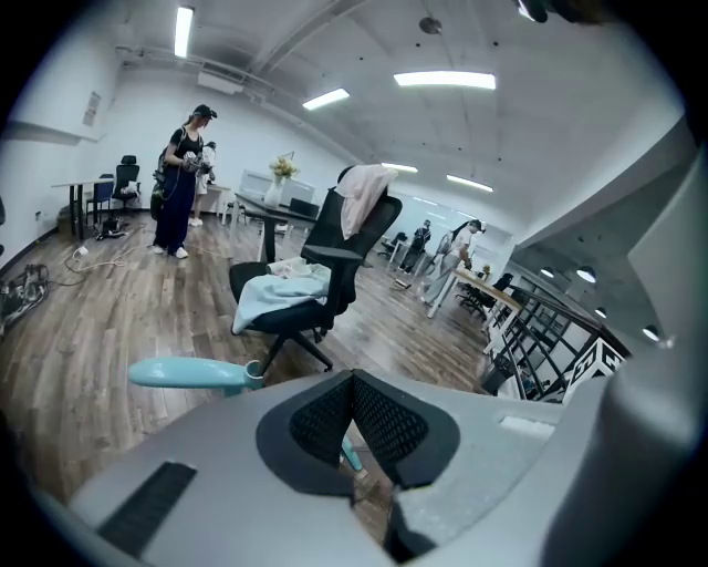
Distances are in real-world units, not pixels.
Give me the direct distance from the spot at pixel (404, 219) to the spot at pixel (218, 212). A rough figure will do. 18 ft
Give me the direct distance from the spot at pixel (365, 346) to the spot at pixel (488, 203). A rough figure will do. 17 ft
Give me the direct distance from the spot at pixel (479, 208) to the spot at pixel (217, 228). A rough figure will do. 21 ft
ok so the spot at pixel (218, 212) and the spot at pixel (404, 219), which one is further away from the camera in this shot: the spot at pixel (404, 219)
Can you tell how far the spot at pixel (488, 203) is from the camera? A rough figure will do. 12 ft
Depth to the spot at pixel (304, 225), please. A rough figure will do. 3 ft
